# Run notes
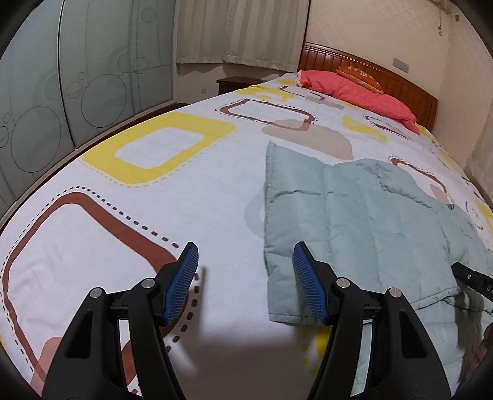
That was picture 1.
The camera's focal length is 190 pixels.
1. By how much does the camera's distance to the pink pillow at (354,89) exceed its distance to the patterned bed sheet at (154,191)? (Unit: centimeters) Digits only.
73.0
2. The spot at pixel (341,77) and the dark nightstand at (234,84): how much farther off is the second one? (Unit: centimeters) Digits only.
40.1
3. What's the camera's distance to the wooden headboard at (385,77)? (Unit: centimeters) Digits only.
105.2
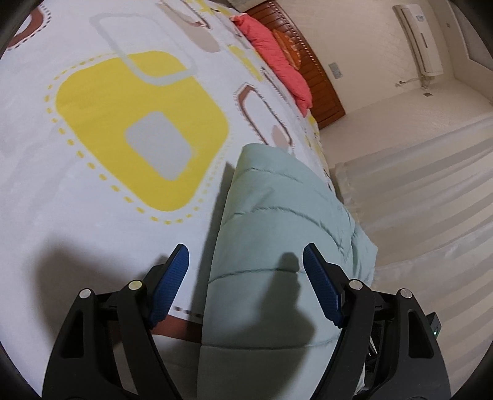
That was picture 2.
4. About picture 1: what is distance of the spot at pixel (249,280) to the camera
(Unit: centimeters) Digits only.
14.6
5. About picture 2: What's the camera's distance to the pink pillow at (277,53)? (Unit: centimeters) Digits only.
100.3
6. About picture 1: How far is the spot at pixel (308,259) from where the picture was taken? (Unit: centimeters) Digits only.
9.7
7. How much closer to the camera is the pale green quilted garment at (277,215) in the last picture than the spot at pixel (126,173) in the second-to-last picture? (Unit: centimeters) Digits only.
7.8
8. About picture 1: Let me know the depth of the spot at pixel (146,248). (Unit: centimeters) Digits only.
15.2
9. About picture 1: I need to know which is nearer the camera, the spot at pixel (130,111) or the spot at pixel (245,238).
spot at pixel (245,238)
